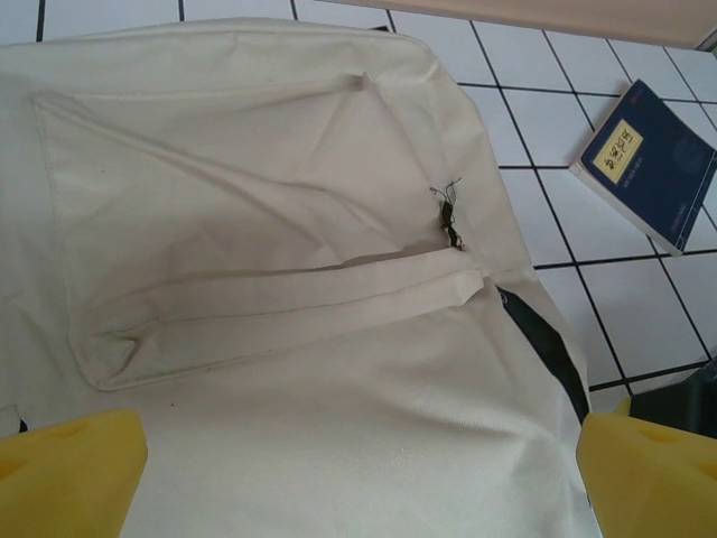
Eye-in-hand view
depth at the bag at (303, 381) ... 243 mm
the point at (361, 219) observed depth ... 297 mm
